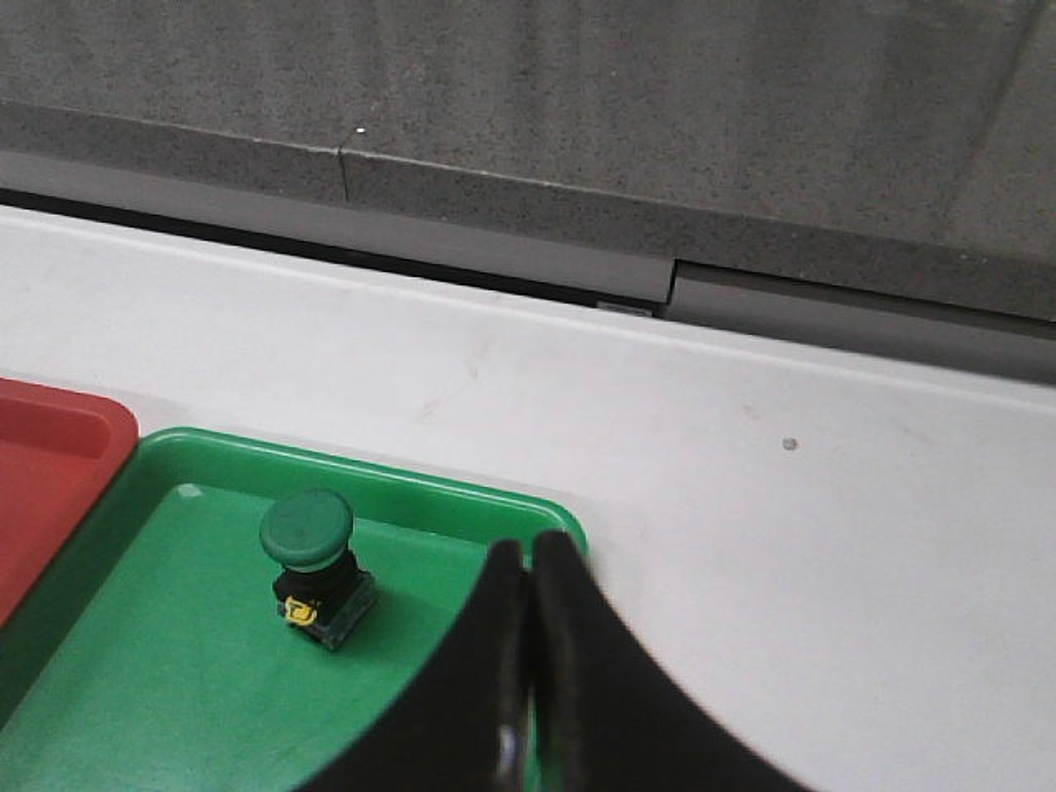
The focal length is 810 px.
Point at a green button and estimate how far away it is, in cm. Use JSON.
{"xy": [306, 528], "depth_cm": 34.0}
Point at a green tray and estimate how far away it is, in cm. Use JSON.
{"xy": [174, 683], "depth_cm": 37.0}
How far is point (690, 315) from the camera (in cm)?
56.8
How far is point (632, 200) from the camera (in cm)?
49.6
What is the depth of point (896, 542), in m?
0.44
